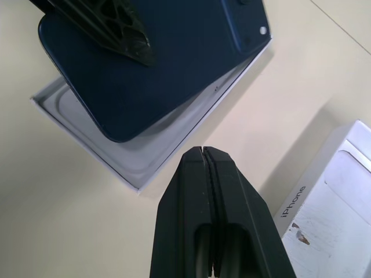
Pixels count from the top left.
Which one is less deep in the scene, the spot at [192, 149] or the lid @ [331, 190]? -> The spot at [192, 149]
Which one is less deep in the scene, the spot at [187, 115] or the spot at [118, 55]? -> The spot at [118, 55]
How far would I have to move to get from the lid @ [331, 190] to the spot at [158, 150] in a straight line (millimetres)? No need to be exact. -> 134 millimeters
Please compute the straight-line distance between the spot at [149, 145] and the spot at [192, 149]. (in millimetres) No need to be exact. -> 70 millimeters
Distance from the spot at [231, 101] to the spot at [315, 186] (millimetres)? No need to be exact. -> 88 millimeters
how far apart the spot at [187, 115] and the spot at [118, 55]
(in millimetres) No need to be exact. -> 66 millimeters
